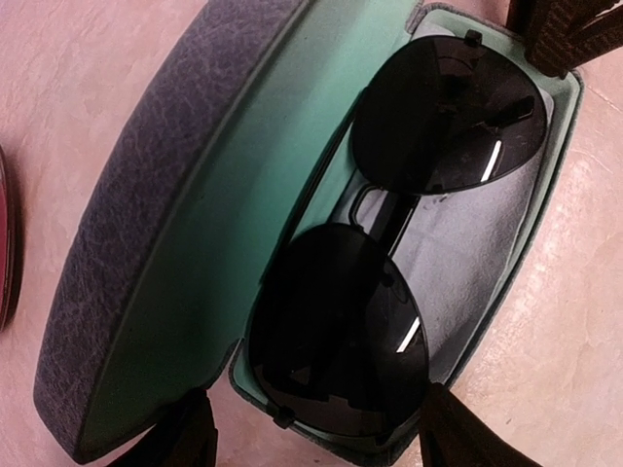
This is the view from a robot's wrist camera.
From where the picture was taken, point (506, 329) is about 0.106 m away.
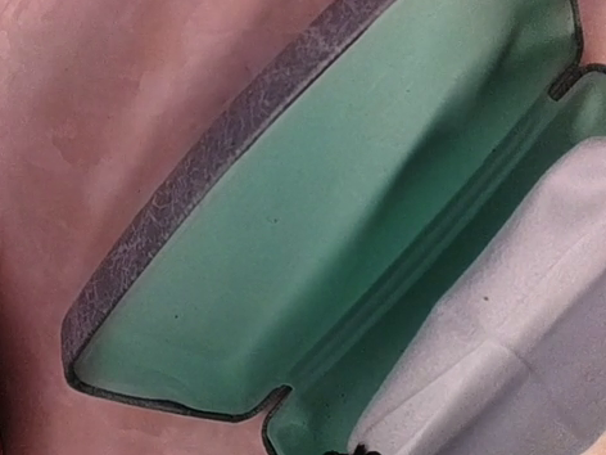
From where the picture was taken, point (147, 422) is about 0.152 m away.
